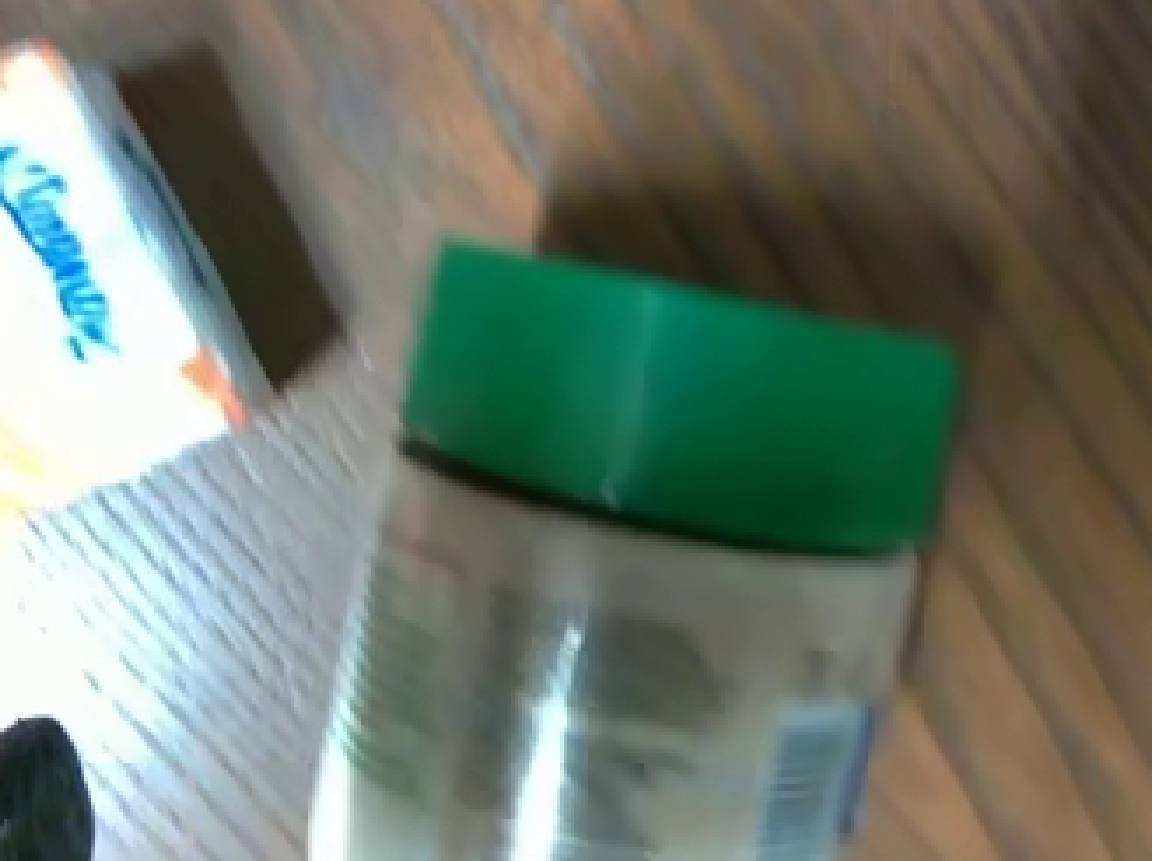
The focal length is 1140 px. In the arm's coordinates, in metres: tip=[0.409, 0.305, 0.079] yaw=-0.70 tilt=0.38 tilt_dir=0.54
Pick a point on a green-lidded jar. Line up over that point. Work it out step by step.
Green-lidded jar: pixel (646, 421)
Going straight down, the gripper lands at: (605, 708)
Error right in the image ≈ 0.005 m
Error up in the image ≈ 0.029 m
Image right, in the arm's axes = (cos(yaw), sin(yaw)) = (cos(-0.70), sin(-0.70)) = (0.765, -0.644)
Image up, in the arm's axes = (-sin(yaw), cos(yaw)) = (0.644, 0.765)
Move = error right × image right + error up × image up = 0.005 × (0.765, -0.644) + 0.029 × (0.644, 0.765) = (0.023, 0.019) m
Goal = tip + move = (0.409, 0.305) + (0.023, 0.019) = (0.432, 0.324) m
Distance to move = √(0.023² + 0.019²) = 0.030 m
Already lined up (within 0.02 m)? 0.030 ≥ 0.02, so no
